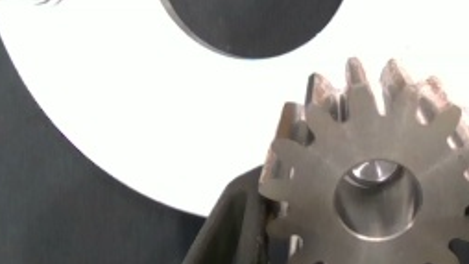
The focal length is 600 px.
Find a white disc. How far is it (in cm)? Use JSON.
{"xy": [163, 104], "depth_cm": 16.0}
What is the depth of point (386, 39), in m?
0.148
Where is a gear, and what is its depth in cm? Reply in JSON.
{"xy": [401, 204], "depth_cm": 11.0}
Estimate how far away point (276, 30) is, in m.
0.157
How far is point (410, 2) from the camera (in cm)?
14.5
